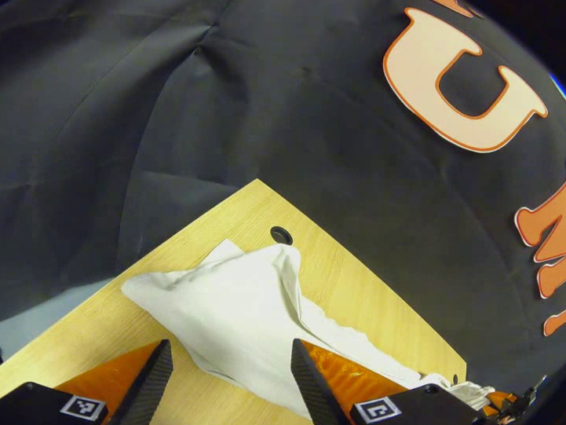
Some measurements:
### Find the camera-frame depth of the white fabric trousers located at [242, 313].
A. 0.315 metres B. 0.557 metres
A.

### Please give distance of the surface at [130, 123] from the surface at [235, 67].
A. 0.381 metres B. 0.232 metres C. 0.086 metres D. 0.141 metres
B.

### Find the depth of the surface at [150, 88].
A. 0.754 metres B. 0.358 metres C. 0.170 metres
B.

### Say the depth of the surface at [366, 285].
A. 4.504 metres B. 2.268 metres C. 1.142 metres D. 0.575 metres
D.

